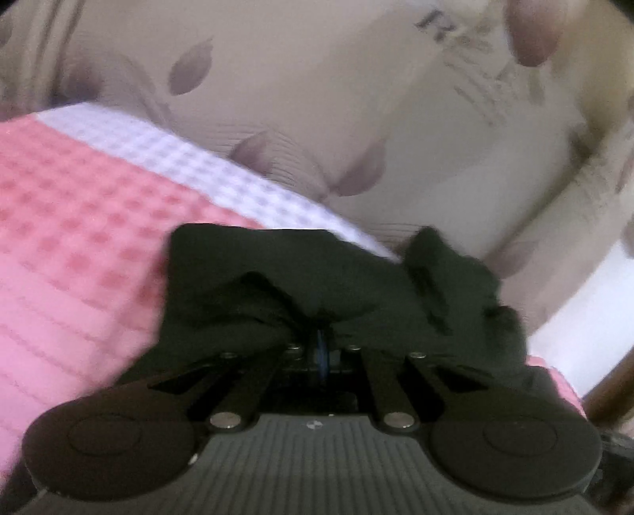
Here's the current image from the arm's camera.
How far is pixel 379,140 from me, looking through this camera? -> 304 millimeters
What's the camera's distance to pixel 529,169? -> 299 millimeters
Tell me if pixel 433,297 is beyond 400 millimeters from the camera. Write 1 for yes and 0 for no. -> 0
Distance of pixel 491,141 from the lens? -> 279 millimeters
What depth does the camera see pixel 314,221 at? -> 333 millimeters
Which is nearer in depth, pixel 404,135 or pixel 388,409? -> pixel 388,409
